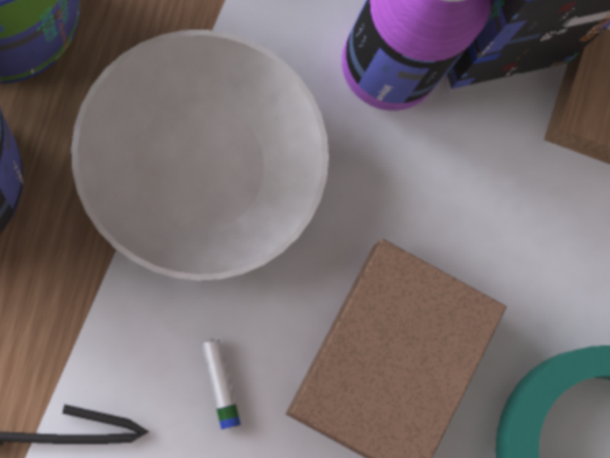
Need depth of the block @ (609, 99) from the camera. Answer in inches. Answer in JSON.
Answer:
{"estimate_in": 25.6}
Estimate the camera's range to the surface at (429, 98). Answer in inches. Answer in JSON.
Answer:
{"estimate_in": 26.2}
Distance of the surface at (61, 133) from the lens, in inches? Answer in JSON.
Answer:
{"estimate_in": 25.2}
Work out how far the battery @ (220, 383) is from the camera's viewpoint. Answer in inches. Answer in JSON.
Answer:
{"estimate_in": 24.3}
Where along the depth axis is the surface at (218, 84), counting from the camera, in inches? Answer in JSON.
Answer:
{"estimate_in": 25.3}
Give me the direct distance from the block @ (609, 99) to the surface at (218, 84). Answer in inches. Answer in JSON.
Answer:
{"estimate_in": 8.1}
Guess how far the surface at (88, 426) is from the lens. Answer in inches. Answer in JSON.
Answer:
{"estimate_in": 24.2}
